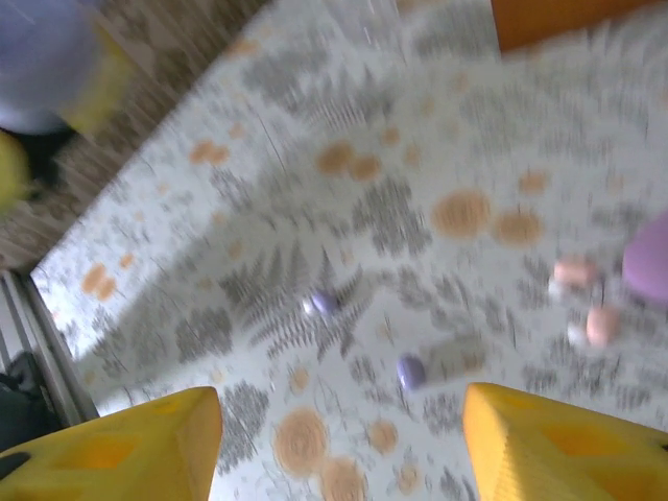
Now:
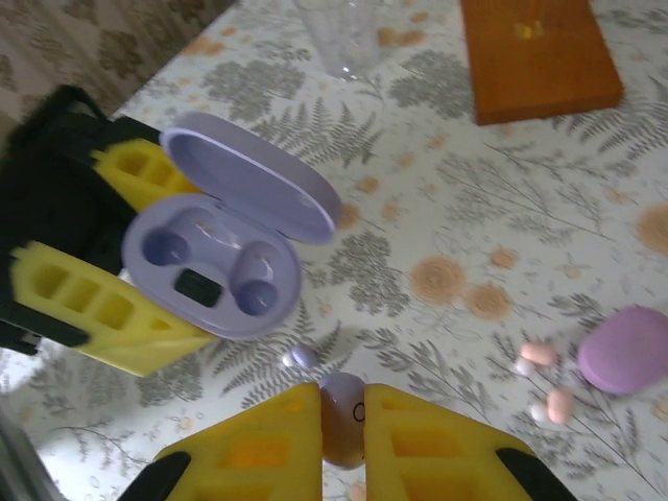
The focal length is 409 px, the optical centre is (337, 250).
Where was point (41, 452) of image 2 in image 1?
[99, 408]
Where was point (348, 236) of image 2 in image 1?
[369, 186]
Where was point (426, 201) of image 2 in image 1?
[448, 141]
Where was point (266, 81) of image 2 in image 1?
[295, 63]
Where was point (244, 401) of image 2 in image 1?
[269, 350]
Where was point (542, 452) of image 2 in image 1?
[583, 381]
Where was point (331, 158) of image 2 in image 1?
[353, 118]
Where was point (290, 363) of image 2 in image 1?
[312, 312]
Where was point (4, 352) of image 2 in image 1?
[75, 326]
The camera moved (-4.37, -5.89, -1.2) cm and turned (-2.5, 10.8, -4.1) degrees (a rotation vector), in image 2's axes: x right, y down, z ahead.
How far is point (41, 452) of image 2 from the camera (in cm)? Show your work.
Same point in image 1: (99, 408)
Lens distortion: small
Without the rotation = (99, 408) rotated by (2.5, -10.8, 4.1) degrees = (-25, 387)
Shift in x = -25 - 41 = -66 px
Pixels from centre = -25 - 337 = -362 px
Depth = (focal length * move right - pixels from centre * move ahead) / shift = (409 * (-4.37) - (-362) * (-1.2)) / (-66) = (-1787.33 - 434.4) / (-66) = -2221.73 / (-66) = 33.7 cm
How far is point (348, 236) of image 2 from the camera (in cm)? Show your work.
Same point in image 1: (369, 186)
Lens distortion: small
Without the rotation = (369, 186) rotated by (2.5, -10.8, 4.1) degrees = (297, 167)
Shift in y = 167 - 236 = -69 px
Pixels from centre = 167 - 250 = -83 px
Depth = (focal length * move down - pixels from centre * move ahead) / shift = (409 * (-5.89) - (-83) * (-1.2)) / (-69) = (-2409.01 - 99.6) / (-69) = -2508.61 / (-69) = 36.4 cm
